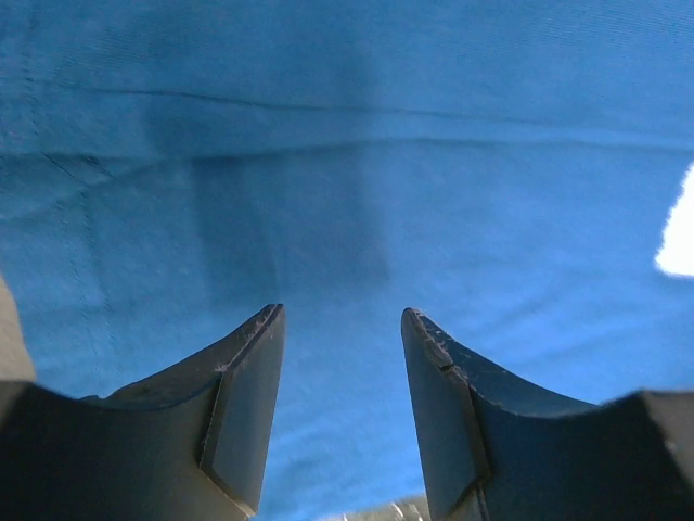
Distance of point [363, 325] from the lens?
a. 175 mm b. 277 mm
a. 175 mm
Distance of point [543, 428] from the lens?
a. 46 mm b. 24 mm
a. 46 mm
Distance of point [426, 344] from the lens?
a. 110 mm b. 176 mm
a. 110 mm
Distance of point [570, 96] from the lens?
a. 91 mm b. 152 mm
b. 152 mm
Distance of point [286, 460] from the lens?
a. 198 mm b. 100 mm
a. 198 mm
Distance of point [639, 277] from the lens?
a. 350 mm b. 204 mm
b. 204 mm
